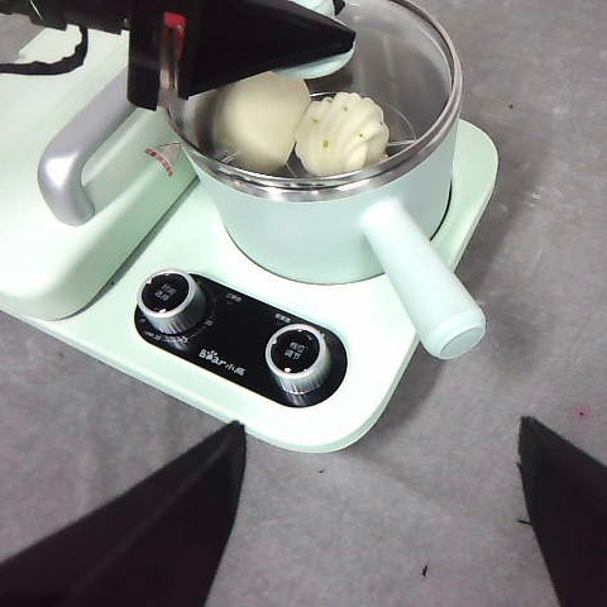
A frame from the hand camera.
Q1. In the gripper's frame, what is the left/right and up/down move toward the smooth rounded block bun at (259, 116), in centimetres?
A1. Move 7 centimetres left and 5 centimetres up.

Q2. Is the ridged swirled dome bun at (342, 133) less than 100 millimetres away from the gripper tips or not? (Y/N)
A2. N.

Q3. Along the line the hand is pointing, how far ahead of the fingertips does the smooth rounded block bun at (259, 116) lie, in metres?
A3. About 0.24 metres, forward only.

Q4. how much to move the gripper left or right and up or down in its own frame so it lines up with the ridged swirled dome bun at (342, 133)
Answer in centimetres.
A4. Move the gripper 2 centimetres left and 4 centimetres up.

